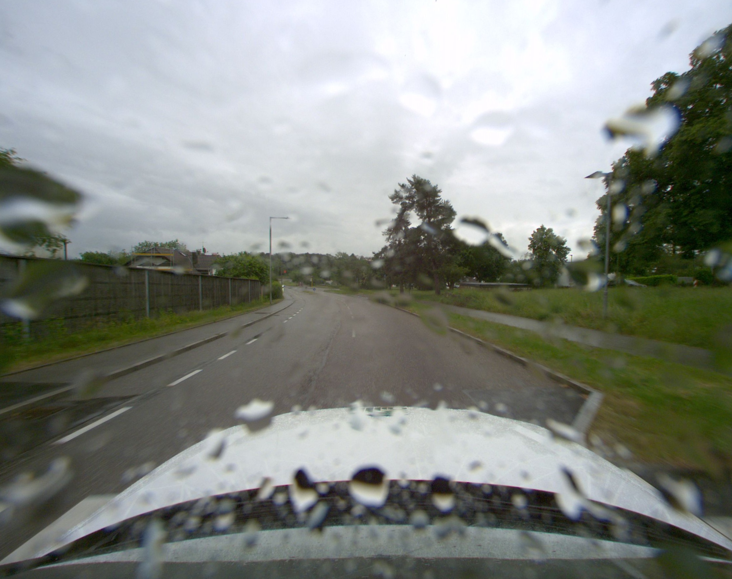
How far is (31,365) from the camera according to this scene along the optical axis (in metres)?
6.39

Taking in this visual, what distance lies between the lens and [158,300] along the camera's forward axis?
13969 millimetres

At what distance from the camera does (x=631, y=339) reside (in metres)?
8.57

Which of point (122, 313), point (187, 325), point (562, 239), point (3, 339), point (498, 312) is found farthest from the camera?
point (562, 239)

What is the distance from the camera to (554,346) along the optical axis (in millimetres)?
6725

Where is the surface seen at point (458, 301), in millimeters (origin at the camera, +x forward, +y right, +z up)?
(22685, 6724, -842)

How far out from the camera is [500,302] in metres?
17.6

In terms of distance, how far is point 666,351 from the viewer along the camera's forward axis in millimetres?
6903

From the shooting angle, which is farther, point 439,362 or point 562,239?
point 562,239

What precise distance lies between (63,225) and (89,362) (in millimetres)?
4488

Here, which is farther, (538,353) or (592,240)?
(592,240)

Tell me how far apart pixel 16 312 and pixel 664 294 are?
67.0 feet

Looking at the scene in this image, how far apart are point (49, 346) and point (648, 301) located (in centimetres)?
1788

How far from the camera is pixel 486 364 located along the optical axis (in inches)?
241

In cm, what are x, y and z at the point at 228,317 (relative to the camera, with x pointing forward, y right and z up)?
(1682, -709, -145)

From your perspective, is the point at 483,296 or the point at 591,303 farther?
the point at 483,296

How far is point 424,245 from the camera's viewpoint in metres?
37.6

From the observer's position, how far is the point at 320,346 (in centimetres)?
872

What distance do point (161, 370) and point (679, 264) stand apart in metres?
64.5

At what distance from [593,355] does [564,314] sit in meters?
7.14

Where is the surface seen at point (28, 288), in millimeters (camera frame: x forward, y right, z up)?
(8185, -8349, 31)

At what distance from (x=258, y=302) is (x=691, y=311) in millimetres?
27414

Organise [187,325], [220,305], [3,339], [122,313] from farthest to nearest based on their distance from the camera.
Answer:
[220,305] → [187,325] → [122,313] → [3,339]
